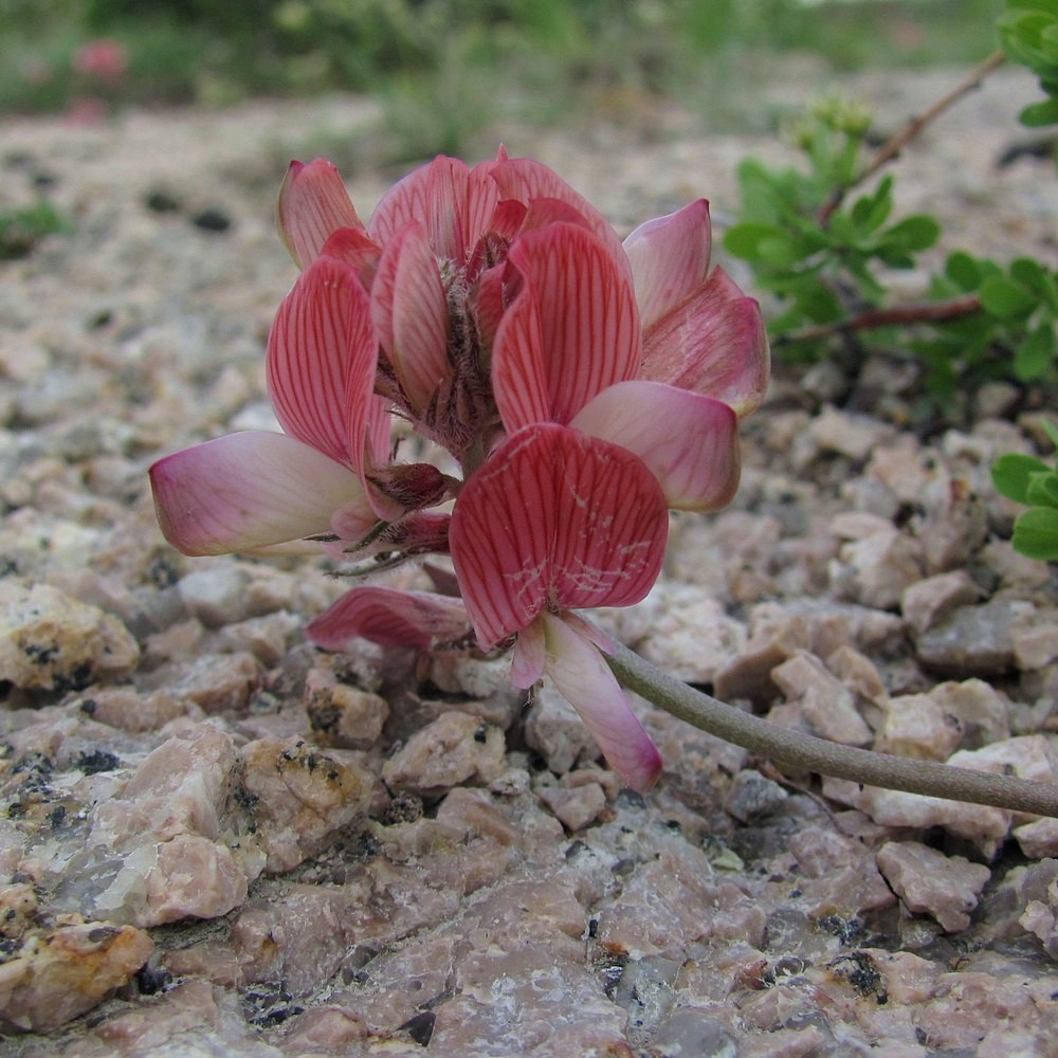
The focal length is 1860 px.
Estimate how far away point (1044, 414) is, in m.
0.166
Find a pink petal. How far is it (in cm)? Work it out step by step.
Location: (554, 529)
Endpoints: (459, 578), (654, 480)
Size in the image = √((654 − 459)² + (578 − 480)²) = 218 px
Actual size ≈ 1.2 cm
Depth = focal length × actual size / size in the image = 1860 × 1.2 / 218 = 10.2 cm
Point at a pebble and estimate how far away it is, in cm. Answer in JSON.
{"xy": [298, 798], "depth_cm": 11.6}
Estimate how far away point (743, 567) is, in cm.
15.2
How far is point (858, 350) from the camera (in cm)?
18.0
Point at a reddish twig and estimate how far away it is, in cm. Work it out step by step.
Location: (891, 317)
Endpoints: (779, 339), (980, 303)
Size in the image = √((980 − 779)² + (339 − 303)²) = 204 px
Actual size ≈ 1.9 cm
Depth = focal length × actual size / size in the image = 1860 × 1.9 / 204 = 17.3 cm
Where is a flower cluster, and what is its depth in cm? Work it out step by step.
Location: (510, 408)
Endpoints: (150, 472), (759, 398)
Size in the image = √((759 − 150)² + (472 − 398)²) = 613 px
Actual size ≈ 3.5 cm
Depth = focal length × actual size / size in the image = 1860 × 3.5 / 613 = 10.6 cm
